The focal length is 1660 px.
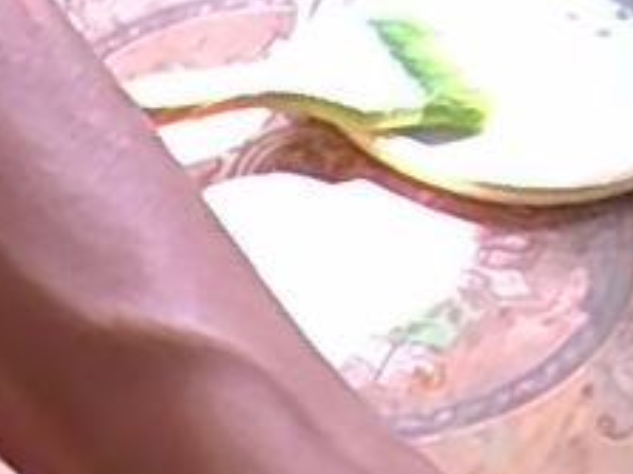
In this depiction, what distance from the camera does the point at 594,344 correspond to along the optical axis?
2.066 feet

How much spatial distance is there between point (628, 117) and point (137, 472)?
0.546 metres

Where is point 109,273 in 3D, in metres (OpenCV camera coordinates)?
(-0.026, 0.005, 0.208)

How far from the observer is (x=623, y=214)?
2.235ft

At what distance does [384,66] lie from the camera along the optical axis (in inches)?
28.18

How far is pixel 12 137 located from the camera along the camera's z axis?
0.721ft

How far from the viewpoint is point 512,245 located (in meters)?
0.667

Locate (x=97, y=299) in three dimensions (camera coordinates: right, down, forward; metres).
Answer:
(-0.027, 0.008, 0.206)

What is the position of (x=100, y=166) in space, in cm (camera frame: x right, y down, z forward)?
(-2.9, -1.0, 22.2)

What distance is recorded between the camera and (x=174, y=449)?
0.194 meters

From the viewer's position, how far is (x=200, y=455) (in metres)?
0.194

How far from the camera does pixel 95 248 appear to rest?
211mm

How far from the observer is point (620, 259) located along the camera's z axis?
2.172ft

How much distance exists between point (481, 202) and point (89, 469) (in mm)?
484
